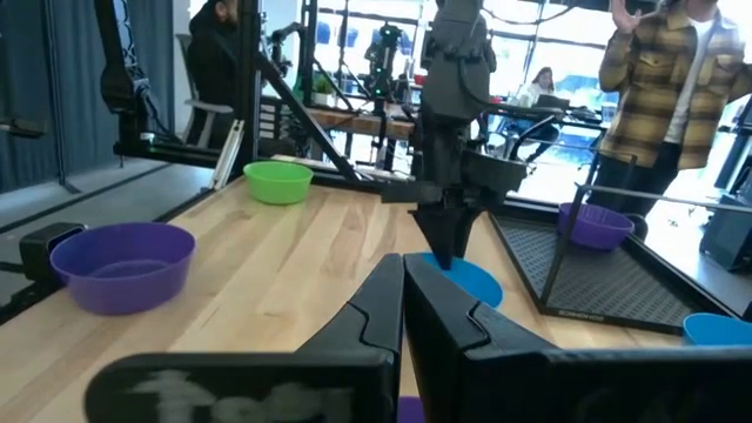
1. What left-right and up-down translation of the end effector aligns it with the bright blue bowl @ (465,274), leaving depth alone, in m? Tell me briefly.
Just 0.092 m right and 0.164 m down.
2. How far is the purple bowl @ (121,263) laterally from where the fingertips are, in m? Tell me briefly.
Roughly 0.285 m left for the purple bowl @ (121,263).
3. In the direction the gripper is pointing, how far off is the purple bowl @ (121,263), in m? Tell me briefly.
I'd say 0.266 m.
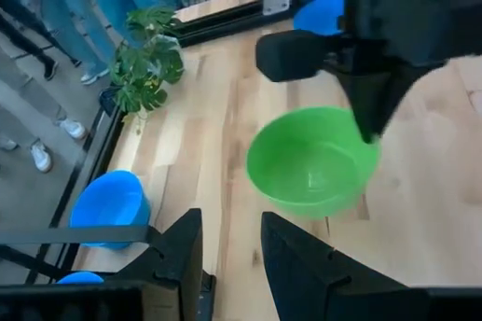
4. How far is the blue bowl @ (112,203) laterally from where the fingertips are, in m? Tell me briefly.
Roughly 0.163 m left for the blue bowl @ (112,203).
5. In the direction the gripper is pointing, how far off is the blue bowl @ (112,203), in m? Tell me briefly.
I'd say 0.339 m.
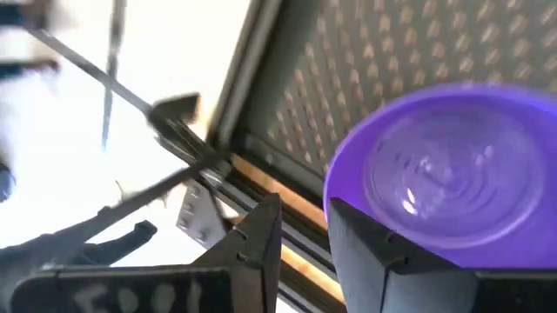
6. How far is the purple bowl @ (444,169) laterally from where the fingertips are, in m? Tell me briefly.
Roughly 0.079 m right for the purple bowl.
7. In the direction the gripper is pointing, how far off is the purple bowl, in m? Tell me briefly.
I'd say 0.046 m.
